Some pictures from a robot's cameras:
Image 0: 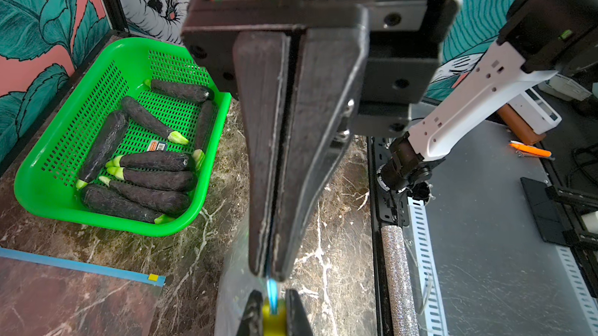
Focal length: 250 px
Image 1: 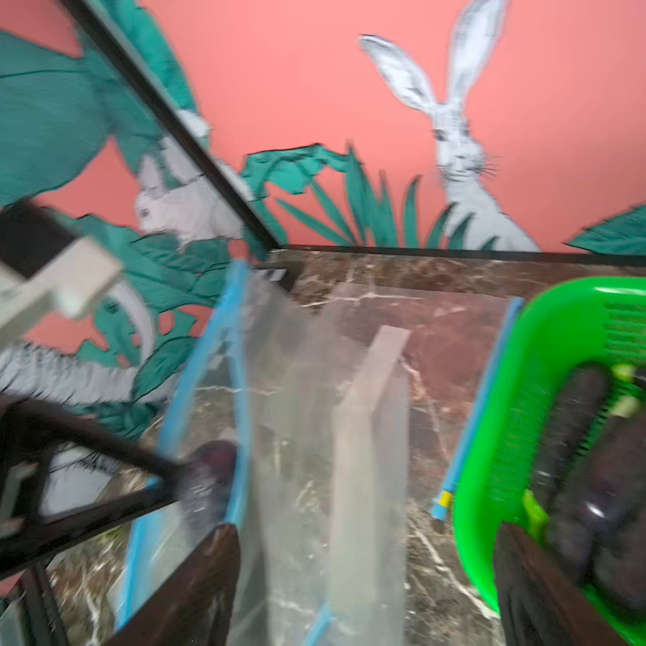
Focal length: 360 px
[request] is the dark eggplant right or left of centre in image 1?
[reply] right
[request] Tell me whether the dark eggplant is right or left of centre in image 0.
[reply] left
